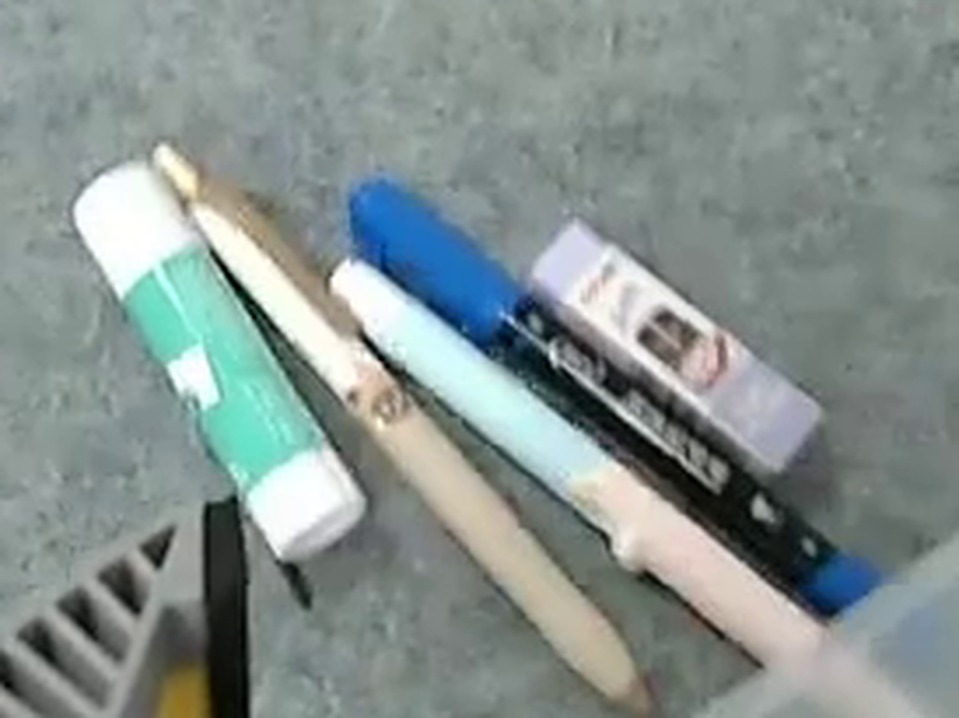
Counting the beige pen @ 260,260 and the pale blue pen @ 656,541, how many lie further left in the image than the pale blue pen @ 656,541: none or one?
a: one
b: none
a
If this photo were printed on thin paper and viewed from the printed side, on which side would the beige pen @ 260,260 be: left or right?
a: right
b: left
b
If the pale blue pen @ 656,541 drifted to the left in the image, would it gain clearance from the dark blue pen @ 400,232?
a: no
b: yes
a
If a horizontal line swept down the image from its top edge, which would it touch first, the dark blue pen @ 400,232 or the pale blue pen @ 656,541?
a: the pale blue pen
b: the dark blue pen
b
